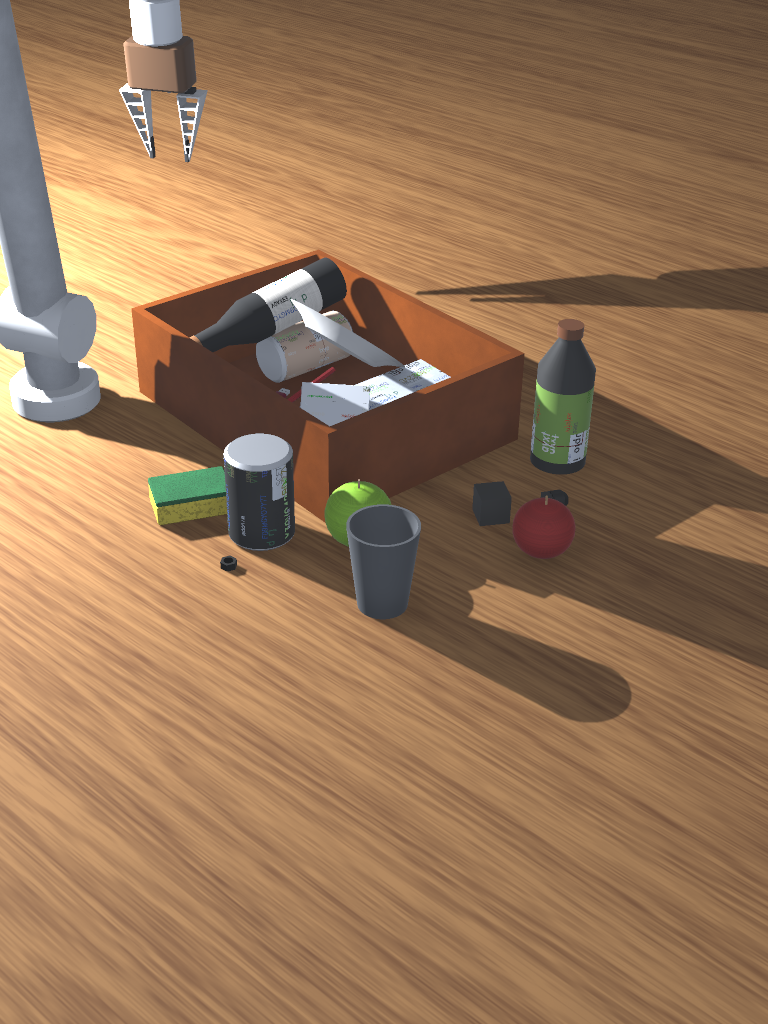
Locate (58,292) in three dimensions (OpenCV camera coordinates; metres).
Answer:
(-0.395, -0.266, 1.639)

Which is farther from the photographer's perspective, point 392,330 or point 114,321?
point 114,321

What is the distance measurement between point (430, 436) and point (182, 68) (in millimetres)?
618

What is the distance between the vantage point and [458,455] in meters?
1.62

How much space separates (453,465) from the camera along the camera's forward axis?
1623mm

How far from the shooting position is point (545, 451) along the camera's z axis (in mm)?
1608

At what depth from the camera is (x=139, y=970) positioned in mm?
1025

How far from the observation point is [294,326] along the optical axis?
1785 mm

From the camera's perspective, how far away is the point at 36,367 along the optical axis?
1685 mm

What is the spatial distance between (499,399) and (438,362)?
0.14 meters

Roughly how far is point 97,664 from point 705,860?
1.961 ft

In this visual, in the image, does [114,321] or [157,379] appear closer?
[157,379]

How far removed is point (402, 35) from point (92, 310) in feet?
6.06

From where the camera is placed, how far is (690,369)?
1.85 metres

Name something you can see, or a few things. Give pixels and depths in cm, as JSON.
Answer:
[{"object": "sponge", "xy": [188, 495], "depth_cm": 151.3}]

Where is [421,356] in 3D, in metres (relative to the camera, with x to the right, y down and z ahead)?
(0.049, -0.202, 1.758)

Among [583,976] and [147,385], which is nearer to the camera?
[583,976]

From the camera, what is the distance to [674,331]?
6.374ft
